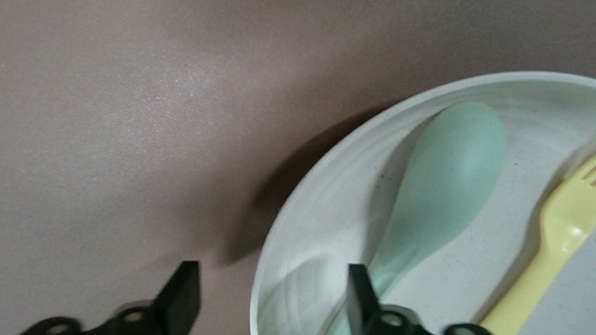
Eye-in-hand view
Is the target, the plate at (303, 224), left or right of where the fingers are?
Looks like right.

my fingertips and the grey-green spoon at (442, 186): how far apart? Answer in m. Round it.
Distance is 0.08m.

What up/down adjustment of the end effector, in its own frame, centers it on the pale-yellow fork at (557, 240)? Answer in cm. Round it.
It's 2cm up.

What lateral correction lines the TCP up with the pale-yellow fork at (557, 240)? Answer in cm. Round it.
Estimate: 12cm right.

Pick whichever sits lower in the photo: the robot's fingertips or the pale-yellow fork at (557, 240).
In the photo, the robot's fingertips appear lower than the pale-yellow fork at (557, 240).

